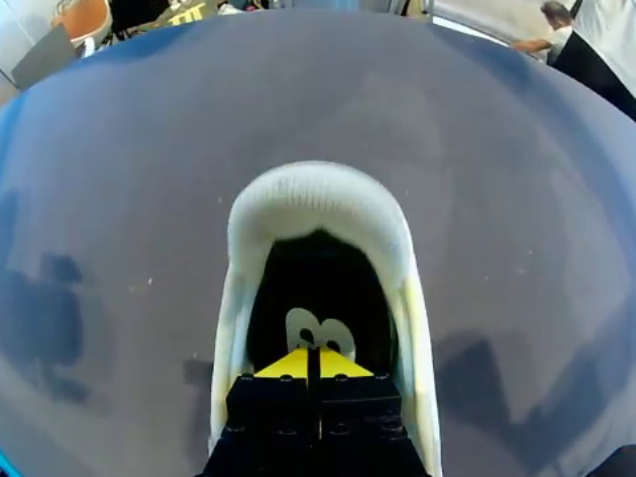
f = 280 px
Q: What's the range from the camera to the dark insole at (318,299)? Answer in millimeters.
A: about 99 millimeters
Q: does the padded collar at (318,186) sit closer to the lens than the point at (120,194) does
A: yes
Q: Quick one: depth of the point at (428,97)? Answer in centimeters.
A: about 21.0 centimeters
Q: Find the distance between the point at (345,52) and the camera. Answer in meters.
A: about 0.225 meters
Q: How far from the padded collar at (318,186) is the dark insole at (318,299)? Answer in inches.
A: about 2.1 inches
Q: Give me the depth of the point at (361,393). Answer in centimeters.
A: about 7.3 centimeters
